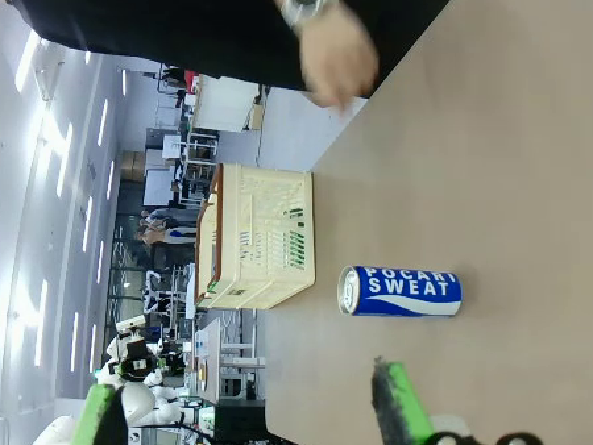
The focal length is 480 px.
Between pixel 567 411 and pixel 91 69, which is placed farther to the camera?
pixel 91 69

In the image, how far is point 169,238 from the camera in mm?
5288

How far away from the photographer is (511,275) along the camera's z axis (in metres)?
0.442

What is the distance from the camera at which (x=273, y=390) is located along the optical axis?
116.9 cm

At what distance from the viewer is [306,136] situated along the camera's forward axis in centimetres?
360.9

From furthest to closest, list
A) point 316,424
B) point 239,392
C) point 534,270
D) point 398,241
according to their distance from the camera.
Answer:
point 239,392
point 316,424
point 398,241
point 534,270

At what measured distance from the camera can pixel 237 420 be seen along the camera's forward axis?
283.1 cm

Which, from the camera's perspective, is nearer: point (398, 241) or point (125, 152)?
point (398, 241)

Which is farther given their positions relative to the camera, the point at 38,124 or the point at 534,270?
the point at 38,124

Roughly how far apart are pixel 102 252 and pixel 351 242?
4.678 meters

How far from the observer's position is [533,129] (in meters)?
0.426

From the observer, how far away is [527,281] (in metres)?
0.419

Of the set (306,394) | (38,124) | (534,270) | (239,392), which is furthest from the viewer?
(239,392)

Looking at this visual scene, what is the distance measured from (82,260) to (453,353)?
197.81 inches

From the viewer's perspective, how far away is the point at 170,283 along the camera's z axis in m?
5.283

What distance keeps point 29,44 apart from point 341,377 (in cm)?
411.1

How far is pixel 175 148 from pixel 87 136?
1.036 m

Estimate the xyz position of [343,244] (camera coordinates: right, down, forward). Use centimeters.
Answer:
(8.5, 3.9, 85.7)

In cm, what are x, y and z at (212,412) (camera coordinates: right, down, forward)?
(-52.0, 120.9, 282.4)

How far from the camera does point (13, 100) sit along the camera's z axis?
3.400 m

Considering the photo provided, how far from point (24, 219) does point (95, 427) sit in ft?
14.343

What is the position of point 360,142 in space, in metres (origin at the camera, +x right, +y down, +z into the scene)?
(0.112, -0.139, 0.819)

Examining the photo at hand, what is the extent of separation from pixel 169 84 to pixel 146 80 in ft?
0.891
